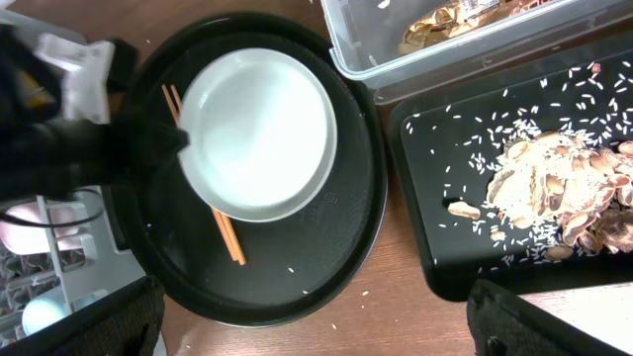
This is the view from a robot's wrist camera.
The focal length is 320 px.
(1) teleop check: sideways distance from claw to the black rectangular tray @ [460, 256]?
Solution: 14.4 centimeters right
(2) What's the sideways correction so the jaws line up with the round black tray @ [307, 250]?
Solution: 0.9 centimeters left
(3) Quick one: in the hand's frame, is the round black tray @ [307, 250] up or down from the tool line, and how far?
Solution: 15.6 centimeters down
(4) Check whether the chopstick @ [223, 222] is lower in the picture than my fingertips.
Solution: no
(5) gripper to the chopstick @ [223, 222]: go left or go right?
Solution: left
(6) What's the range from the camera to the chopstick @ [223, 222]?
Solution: about 39.2 centimeters
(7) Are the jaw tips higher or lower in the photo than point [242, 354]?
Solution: higher
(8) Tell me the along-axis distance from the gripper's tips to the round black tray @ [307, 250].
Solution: about 22.5 centimeters
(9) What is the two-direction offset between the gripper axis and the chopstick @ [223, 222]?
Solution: 11.3 centimeters left, then 14.2 centimeters down
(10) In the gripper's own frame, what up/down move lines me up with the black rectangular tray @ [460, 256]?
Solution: 13.2 centimeters down
